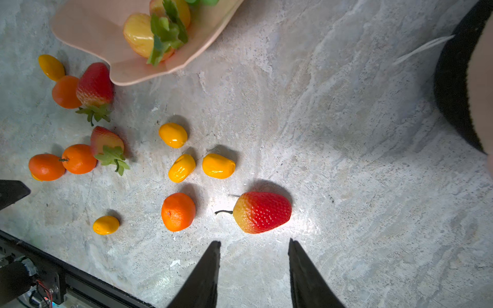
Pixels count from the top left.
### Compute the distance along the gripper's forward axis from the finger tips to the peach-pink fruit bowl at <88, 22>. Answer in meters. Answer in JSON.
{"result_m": 0.162}

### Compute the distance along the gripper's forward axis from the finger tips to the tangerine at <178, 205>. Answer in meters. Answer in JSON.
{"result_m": 0.094}

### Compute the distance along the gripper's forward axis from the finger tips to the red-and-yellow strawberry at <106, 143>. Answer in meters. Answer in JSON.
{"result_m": 0.146}

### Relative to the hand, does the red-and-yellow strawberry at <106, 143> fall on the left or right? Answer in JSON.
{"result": "left"}

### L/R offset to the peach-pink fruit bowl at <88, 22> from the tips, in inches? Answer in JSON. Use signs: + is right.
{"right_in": -7.1}

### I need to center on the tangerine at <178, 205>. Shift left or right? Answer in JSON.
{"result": "left"}

